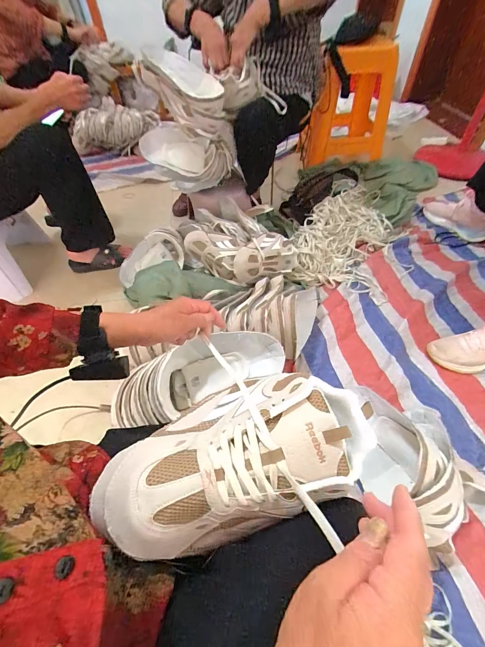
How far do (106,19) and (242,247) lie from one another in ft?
6.318

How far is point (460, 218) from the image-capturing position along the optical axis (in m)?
1.095

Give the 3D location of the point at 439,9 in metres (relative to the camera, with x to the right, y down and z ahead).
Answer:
(1.042, -1.659, 1.545)

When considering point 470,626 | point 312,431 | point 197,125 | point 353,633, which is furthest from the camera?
point 197,125

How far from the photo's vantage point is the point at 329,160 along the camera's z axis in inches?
55.86

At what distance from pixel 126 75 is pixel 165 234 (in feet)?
4.430

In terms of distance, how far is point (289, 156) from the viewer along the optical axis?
60.68 inches

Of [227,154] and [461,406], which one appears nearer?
[461,406]

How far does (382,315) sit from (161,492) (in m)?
0.818

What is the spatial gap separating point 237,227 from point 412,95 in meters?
1.947

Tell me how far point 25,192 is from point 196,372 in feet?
2.417

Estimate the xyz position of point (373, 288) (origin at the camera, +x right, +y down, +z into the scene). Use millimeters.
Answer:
(427, -115, 953)

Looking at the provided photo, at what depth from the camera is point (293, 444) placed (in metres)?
0.282

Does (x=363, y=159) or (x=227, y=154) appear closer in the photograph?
(x=227, y=154)

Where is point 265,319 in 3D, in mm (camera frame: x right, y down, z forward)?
(53, -9, 687)

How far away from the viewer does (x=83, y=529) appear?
20.9cm

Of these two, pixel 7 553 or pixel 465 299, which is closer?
pixel 7 553

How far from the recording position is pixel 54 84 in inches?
30.70

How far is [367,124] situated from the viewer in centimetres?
160.7

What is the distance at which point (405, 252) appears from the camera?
1049mm

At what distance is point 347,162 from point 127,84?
133.0 cm

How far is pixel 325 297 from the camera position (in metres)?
0.944

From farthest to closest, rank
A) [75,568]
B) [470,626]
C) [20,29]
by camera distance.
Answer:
[20,29], [470,626], [75,568]
